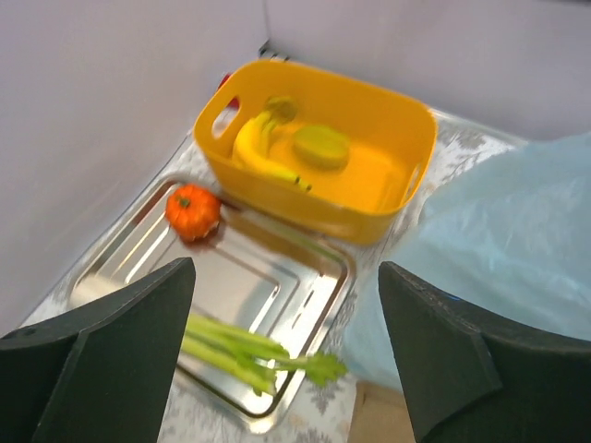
(1) Estimate how far from the lens the surface at (344, 184) is. I need it in mm. Answer in a sentence.
Solution: It's about 579mm away.
(2) Could you figure out which of the surface at (387, 357) and the surface at (45, 144) is farther away? Answer in a sentence.
Solution: The farther one is the surface at (45, 144).
(3) Estimate the real-world distance between the surface at (344, 184) and the surface at (387, 357). I need it in mm. Tell me briefly.
Solution: Best guess: 316mm.
(4) How far does the camera sit from the surface at (142, 413) (mm)? Answer in a sentence.
Solution: That's 100mm.
